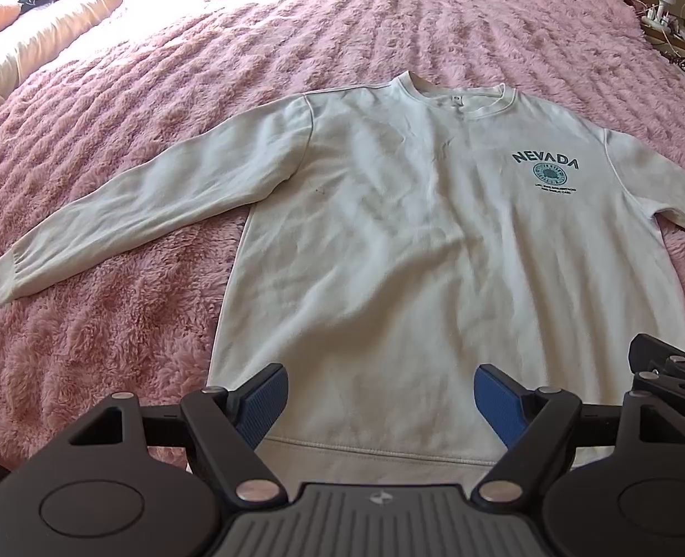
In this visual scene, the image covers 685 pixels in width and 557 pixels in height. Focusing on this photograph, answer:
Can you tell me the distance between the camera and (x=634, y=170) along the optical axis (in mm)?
477

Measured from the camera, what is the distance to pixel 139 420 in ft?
0.268

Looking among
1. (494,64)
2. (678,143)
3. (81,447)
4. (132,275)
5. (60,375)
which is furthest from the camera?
(494,64)

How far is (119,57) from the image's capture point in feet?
2.638

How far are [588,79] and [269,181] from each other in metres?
0.693

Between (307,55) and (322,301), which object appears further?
(307,55)

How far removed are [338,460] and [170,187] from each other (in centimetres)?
37.4

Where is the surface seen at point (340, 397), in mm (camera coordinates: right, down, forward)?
(-3, 94, 319)

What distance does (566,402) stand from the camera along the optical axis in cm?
8.7

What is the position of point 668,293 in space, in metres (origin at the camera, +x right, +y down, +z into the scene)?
(0.353, 0.018, 0.350)

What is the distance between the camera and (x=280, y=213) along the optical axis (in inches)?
17.45

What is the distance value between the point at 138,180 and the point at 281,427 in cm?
37.8

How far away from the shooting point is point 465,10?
0.969 meters

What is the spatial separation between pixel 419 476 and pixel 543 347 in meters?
0.156

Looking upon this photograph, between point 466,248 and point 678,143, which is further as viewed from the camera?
point 678,143

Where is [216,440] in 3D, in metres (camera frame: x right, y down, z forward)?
(-0.026, 0.033, 0.078)

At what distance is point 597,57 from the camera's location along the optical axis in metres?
0.773

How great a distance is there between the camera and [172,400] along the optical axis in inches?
12.50

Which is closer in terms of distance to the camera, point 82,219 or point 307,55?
point 82,219

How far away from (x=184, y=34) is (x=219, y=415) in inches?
41.99

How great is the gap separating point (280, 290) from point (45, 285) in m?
0.287

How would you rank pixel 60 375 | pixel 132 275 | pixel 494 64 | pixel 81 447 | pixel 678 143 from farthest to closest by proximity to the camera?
1. pixel 494 64
2. pixel 678 143
3. pixel 132 275
4. pixel 60 375
5. pixel 81 447

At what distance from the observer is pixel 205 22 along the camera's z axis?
912 mm
